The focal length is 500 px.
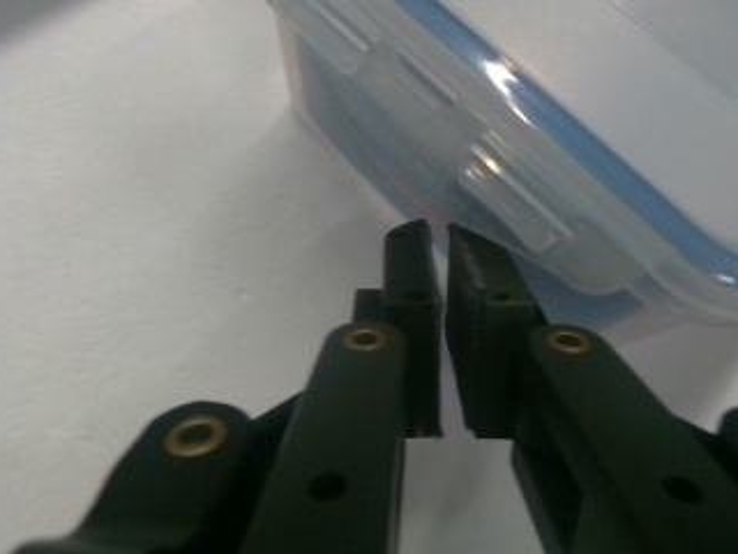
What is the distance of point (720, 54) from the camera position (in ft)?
0.548

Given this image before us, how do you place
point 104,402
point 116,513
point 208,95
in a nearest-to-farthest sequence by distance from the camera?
point 116,513 → point 104,402 → point 208,95

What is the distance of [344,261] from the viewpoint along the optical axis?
13.1cm

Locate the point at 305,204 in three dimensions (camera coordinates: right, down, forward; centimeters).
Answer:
(-1.7, -2.0, 13.7)

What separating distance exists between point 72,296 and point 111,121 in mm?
51

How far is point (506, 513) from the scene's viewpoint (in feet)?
0.367

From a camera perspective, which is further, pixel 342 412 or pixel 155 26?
pixel 155 26

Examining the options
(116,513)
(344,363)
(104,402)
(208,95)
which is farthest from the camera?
(208,95)

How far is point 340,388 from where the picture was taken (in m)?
0.067

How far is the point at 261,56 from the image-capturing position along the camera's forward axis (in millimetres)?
154

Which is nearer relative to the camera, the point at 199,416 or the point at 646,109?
the point at 199,416

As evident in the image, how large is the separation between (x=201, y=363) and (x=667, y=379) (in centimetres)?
11.7

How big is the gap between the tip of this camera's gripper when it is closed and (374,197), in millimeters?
38

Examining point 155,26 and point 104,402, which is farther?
point 155,26

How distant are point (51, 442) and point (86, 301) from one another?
0.106ft

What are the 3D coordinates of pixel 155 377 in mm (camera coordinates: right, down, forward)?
(-49, 23, 119)

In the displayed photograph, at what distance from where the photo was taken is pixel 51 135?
0.140 meters

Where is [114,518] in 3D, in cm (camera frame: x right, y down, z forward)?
(-2.5, 2.4, 5.1)

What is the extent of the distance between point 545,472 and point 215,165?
0.113m

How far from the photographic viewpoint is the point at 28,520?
0.353ft

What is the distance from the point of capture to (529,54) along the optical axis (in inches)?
6.33

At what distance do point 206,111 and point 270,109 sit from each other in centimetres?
1.8

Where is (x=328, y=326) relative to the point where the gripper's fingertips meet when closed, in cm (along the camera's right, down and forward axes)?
(-2.2, 1.7, 1.8)

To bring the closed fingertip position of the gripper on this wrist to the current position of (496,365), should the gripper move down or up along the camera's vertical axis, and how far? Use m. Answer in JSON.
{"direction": "down", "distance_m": 0.019}

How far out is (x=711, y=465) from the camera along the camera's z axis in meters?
0.051

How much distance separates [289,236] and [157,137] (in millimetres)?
47

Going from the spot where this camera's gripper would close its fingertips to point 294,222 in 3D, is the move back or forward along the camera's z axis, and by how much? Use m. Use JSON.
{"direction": "forward", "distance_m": 0.028}
